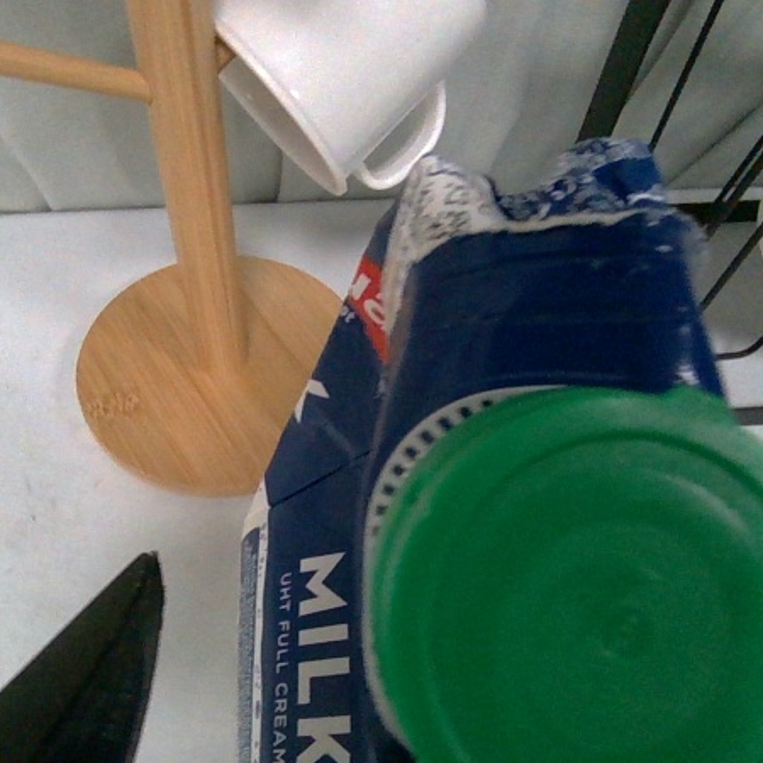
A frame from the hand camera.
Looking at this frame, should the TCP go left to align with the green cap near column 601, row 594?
no
